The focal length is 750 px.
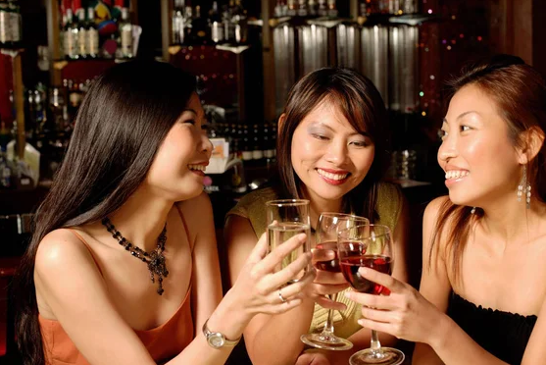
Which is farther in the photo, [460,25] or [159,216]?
[460,25]

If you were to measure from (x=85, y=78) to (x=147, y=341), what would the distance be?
13.1 feet

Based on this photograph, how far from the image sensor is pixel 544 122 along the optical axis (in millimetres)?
2008

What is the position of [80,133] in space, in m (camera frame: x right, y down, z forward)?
(-0.50, -0.13, 1.98)

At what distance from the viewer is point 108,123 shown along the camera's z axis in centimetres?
194

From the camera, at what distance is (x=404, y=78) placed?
6609 mm

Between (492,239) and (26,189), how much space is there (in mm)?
3732

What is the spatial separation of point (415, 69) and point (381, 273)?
531 cm

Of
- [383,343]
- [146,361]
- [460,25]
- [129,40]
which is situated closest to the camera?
[146,361]

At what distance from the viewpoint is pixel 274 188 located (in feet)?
8.25

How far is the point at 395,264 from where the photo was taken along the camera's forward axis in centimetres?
246

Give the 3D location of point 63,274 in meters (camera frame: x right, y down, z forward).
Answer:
(-0.52, 0.23, 1.87)

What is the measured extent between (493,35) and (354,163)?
4.56 metres

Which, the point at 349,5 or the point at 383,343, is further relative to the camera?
the point at 349,5

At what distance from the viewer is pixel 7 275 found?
8.52ft

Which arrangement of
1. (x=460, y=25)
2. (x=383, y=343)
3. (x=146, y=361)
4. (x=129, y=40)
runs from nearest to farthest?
(x=146, y=361) < (x=383, y=343) < (x=129, y=40) < (x=460, y=25)

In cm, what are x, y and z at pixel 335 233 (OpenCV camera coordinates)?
(15, 12, 178)

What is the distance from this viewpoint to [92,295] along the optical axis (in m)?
1.86

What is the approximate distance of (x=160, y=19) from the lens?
5.93m

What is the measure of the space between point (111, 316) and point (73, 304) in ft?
0.32

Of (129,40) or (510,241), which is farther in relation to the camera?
(129,40)

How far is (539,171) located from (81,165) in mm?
1229

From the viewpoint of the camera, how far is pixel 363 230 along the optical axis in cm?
167
